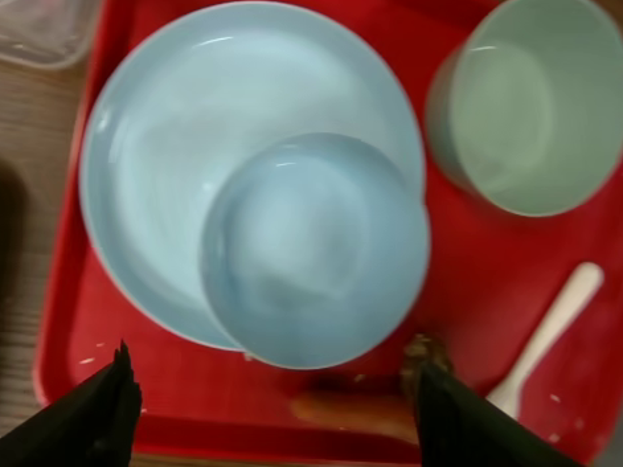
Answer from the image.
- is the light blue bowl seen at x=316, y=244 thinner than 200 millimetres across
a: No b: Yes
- b: Yes
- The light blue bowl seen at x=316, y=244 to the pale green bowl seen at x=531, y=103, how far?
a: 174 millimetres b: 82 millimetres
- a: 174 millimetres
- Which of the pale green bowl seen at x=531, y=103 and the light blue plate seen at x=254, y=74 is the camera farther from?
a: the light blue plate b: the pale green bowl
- b: the pale green bowl
